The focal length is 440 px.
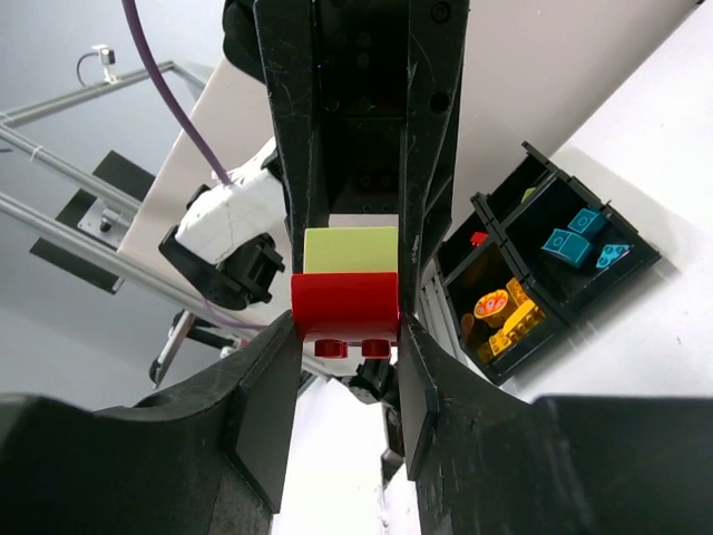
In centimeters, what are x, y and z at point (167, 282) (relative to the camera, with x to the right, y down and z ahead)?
(-41.4, 3.8, 90.8)

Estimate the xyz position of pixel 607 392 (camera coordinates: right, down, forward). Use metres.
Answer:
(0.252, 0.134, 0.452)

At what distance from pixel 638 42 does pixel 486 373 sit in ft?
2.029

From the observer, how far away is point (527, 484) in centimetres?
3.8

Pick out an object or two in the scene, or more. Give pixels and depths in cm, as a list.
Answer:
- red brick (347, 307): 12.8 cm

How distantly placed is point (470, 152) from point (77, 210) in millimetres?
921

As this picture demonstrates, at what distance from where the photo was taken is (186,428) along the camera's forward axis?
55mm

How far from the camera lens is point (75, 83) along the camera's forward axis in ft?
6.147

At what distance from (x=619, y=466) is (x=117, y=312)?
3.006 metres

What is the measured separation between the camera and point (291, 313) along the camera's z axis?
136 millimetres

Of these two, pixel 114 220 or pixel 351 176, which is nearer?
pixel 351 176

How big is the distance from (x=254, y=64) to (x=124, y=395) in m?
2.972

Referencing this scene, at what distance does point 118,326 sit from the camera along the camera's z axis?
2.665 metres

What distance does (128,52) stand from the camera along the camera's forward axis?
1.811m

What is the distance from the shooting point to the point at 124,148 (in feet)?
6.708

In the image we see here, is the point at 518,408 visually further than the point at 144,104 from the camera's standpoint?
No

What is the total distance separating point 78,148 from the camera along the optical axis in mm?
2037

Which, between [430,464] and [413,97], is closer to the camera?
[430,464]
